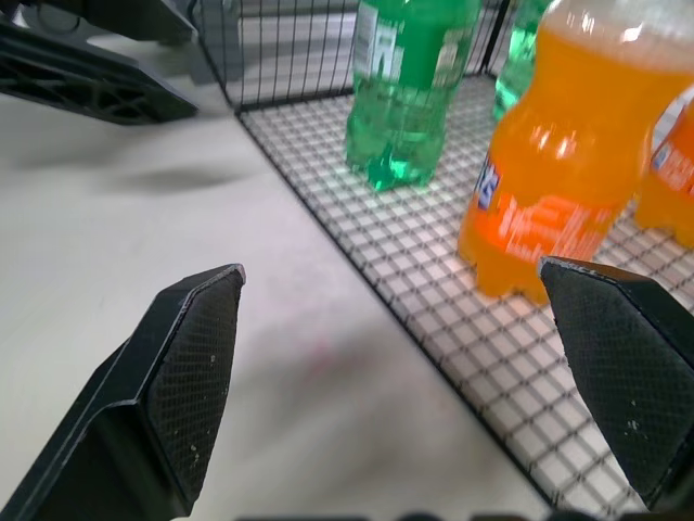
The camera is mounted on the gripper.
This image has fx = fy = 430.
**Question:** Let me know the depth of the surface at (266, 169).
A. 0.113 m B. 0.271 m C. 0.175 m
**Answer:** B

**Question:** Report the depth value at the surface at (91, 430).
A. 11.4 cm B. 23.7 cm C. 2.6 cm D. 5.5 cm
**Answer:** D

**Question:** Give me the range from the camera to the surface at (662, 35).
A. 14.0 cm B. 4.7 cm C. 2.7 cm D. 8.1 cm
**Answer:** A

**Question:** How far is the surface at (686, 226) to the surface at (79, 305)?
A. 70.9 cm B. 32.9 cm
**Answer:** B

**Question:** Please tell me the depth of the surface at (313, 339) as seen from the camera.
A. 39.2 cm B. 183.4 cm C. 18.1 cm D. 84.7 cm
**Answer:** C

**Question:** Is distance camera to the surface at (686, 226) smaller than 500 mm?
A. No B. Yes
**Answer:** B

